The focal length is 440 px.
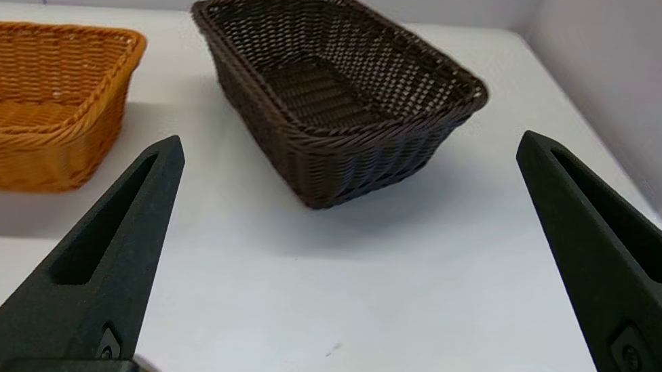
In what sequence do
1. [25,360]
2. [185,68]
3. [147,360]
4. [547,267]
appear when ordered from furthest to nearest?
[185,68], [547,267], [147,360], [25,360]

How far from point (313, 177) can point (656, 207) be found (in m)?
0.42

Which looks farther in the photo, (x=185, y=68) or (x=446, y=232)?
(x=185, y=68)

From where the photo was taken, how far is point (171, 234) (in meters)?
0.38

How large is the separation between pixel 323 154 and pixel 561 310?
0.24 metres

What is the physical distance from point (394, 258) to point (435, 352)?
0.09m

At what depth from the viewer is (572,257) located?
0.11 metres

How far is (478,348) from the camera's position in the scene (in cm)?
34.5

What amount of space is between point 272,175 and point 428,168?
17.1 centimetres

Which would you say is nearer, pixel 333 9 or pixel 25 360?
pixel 25 360

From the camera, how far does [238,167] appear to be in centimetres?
45.4

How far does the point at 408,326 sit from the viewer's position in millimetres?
351

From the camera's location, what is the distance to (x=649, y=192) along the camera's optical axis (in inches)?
21.29

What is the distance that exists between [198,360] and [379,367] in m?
0.13

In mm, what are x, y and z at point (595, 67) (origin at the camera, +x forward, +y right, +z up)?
(633, 366, 165)

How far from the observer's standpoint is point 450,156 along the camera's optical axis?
520mm

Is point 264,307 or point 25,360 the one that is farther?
point 264,307

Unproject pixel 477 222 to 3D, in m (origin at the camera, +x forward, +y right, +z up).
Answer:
(0.447, 0.142, -0.036)

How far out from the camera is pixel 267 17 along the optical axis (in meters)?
0.54

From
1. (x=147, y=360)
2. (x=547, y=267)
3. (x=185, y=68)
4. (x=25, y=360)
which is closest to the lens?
(x=25, y=360)

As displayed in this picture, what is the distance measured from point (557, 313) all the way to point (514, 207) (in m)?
0.12

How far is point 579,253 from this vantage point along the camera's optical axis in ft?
0.35

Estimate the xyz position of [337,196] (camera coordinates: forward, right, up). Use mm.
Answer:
(408, 4, -9)
